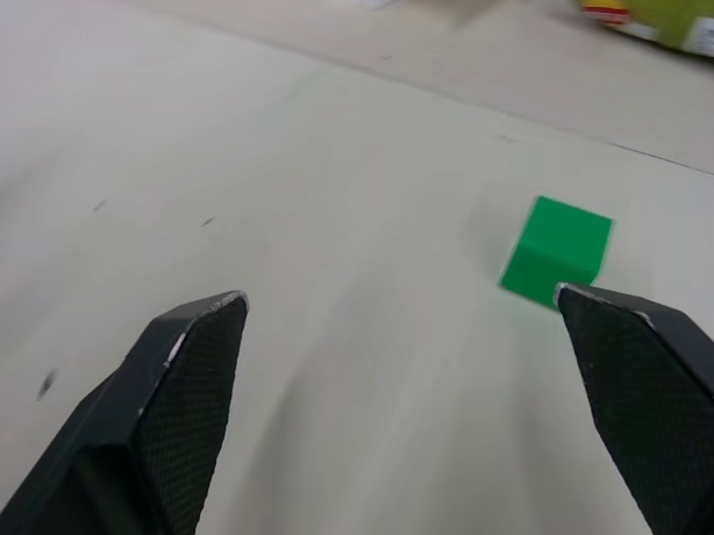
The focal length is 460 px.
The spot at pixel (620, 26) further away than the green block at pixel (557, 250)? Reply YES or NO. YES
closest to cam between the spot at pixel (591, 356) and the spot at pixel (288, 475)? spot at pixel (591, 356)
Say the depth of the spot at pixel (422, 364). Answer in inches. Roughly is fine. Just the number. 6
Work out how far the spot at pixel (591, 356) is from the spot at pixel (280, 505). Answer in inches. Roughly is fine. Just the number. 3
Please tell me whether the spot at pixel (362, 362) or the spot at pixel (392, 515) is farther from the camera. spot at pixel (362, 362)
